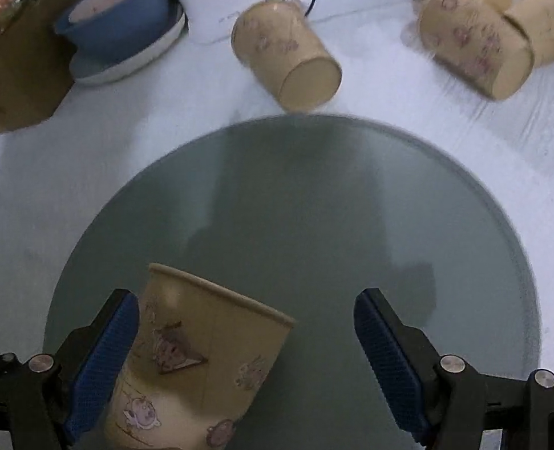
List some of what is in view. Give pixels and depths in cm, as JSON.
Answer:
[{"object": "cardboard box", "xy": [12, 71], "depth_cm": 29.5}, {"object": "plate", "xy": [129, 63], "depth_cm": 33.2}]

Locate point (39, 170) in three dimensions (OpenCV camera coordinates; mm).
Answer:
(-248, -54, 303)

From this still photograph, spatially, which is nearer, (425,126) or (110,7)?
(425,126)

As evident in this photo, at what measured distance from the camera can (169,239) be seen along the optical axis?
0.206 meters

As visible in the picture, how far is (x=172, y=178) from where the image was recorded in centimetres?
23.0

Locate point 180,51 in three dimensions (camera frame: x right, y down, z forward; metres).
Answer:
(-0.107, -0.194, 0.348)

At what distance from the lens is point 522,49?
17.9 centimetres

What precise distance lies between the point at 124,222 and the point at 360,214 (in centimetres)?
15.2

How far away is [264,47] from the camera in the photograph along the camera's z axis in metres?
0.237

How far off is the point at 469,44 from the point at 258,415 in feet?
0.895

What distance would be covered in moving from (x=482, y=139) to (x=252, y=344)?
0.656ft

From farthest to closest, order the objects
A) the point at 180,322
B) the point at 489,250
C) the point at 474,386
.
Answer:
the point at 489,250 → the point at 180,322 → the point at 474,386

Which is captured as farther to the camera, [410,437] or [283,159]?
[283,159]

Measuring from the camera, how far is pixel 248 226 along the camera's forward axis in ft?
0.661

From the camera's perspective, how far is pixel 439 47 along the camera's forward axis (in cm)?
23.2

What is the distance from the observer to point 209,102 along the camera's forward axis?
28.7 centimetres

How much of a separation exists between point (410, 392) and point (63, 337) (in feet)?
0.692

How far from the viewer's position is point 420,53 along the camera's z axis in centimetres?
25.9
